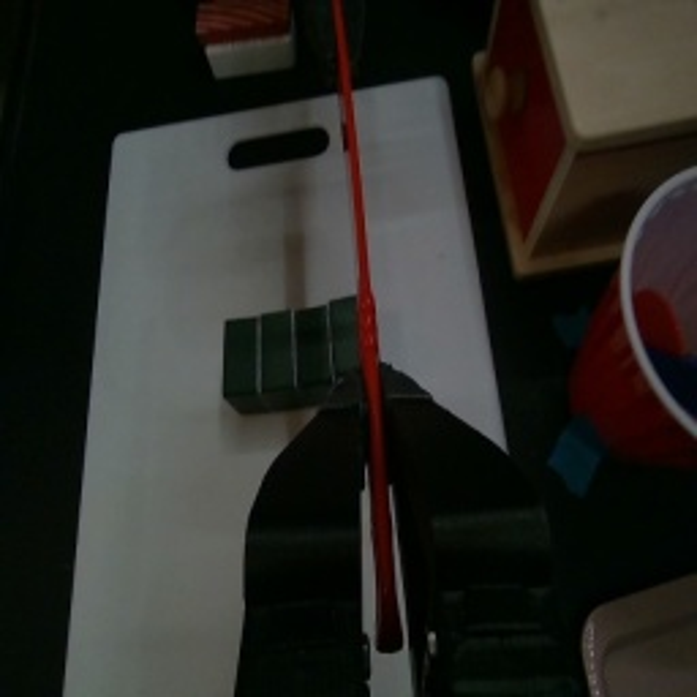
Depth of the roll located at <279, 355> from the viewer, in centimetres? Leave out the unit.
26.4
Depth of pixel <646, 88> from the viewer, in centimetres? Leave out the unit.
21.5
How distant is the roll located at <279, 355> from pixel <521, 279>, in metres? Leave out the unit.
0.171
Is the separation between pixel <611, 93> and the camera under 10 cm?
no
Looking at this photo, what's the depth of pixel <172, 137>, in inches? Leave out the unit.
13.5
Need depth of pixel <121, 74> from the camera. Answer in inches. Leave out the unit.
14.9
